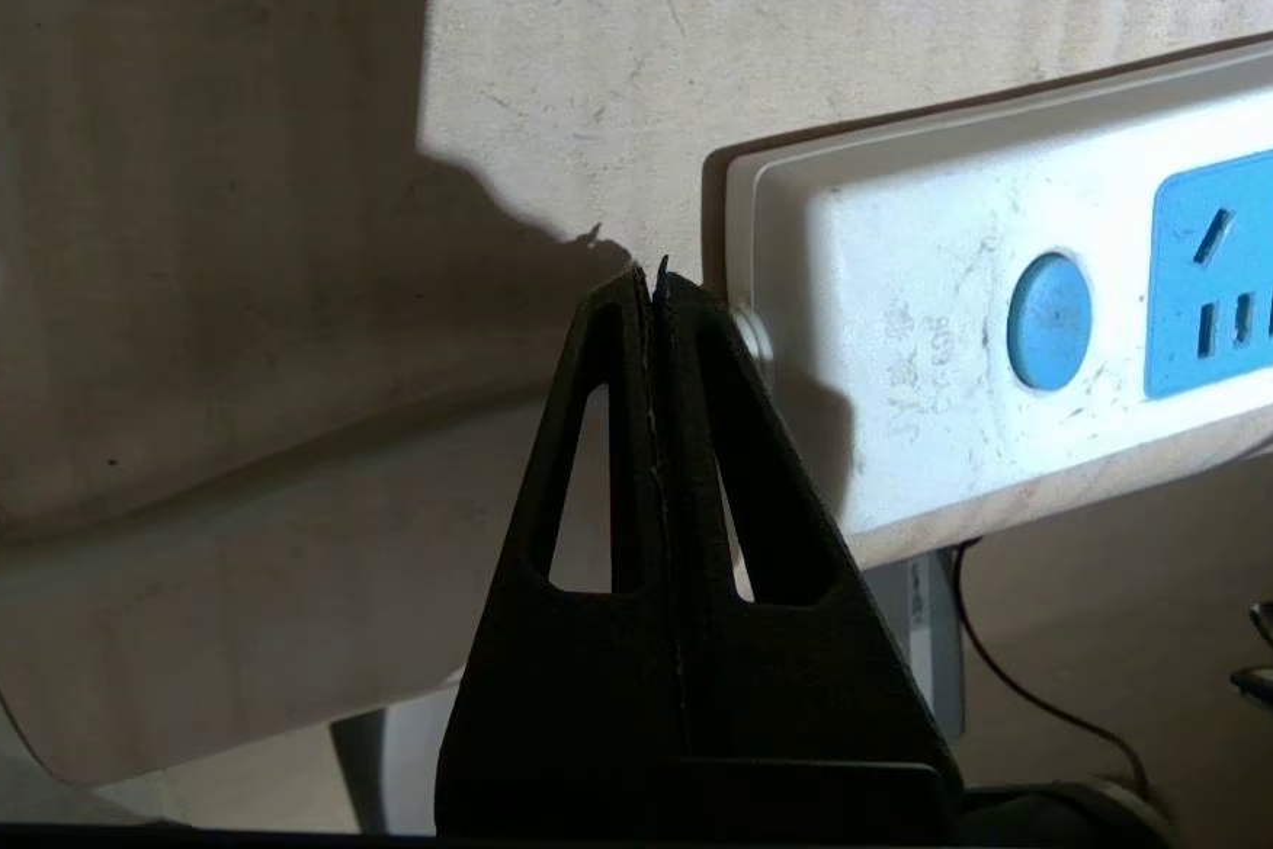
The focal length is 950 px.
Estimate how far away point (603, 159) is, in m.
0.15
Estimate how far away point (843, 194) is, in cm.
14.0
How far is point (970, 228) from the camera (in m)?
0.14
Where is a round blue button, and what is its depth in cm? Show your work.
Position in the image: (1051, 301)
Endpoints: (1049, 253), (1049, 390)
Apparent size = 390 − 253 = 137 px
True size ≈ 2.3 cm
Depth = focal length × true size / apparent size = 950 × 2.3 / 137 = 15.9 cm
